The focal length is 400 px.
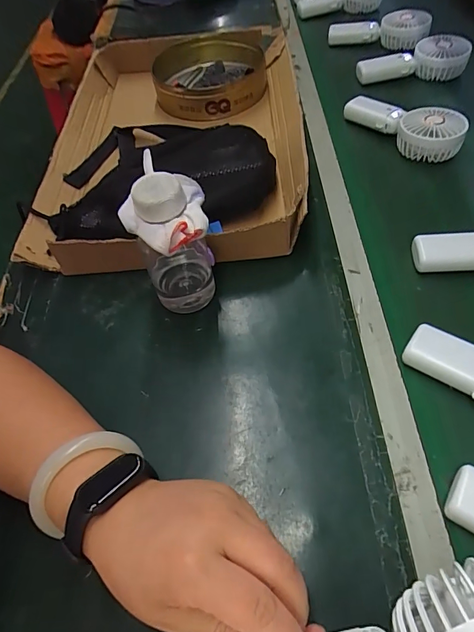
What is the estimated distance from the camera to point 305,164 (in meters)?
0.480

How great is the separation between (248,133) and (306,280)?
22.0cm

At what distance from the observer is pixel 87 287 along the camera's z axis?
46.8cm

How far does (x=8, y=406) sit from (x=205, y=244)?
0.796ft

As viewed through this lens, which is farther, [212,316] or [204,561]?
[212,316]

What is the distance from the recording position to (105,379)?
0.401m

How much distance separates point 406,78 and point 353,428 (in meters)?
0.658

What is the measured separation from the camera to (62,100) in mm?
1178

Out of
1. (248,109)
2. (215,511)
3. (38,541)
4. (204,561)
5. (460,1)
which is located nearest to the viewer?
(204,561)

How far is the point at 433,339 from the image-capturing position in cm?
37.8

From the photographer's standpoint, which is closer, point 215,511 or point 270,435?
point 215,511

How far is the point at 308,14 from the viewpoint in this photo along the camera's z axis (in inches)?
34.31

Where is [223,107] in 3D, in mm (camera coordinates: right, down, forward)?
(-20, -322, 621)

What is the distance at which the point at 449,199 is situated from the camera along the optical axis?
22.39 inches

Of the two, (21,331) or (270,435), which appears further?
(21,331)

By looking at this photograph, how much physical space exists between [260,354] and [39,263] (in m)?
0.283

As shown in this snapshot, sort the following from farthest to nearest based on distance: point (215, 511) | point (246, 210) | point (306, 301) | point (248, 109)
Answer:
point (248, 109)
point (246, 210)
point (306, 301)
point (215, 511)

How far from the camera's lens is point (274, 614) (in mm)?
184

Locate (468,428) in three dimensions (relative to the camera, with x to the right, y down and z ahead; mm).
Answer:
(206, 100, 358)

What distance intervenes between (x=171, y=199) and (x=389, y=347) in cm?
25.3

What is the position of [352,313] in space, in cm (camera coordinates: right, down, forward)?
(12.1, -0.3, 42.2)

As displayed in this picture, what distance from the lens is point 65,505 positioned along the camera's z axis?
25.5 centimetres
